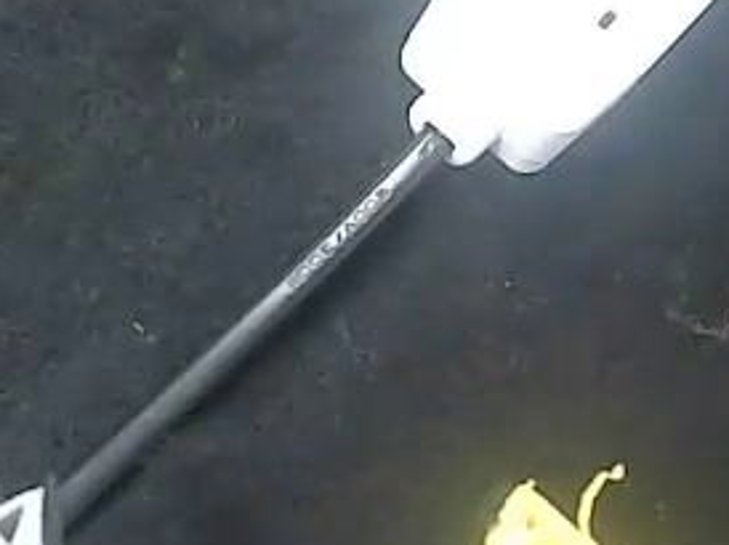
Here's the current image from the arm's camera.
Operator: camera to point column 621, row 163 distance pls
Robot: 0.191 metres
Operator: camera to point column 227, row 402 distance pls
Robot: 0.165 metres
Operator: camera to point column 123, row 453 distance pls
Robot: 0.158 metres
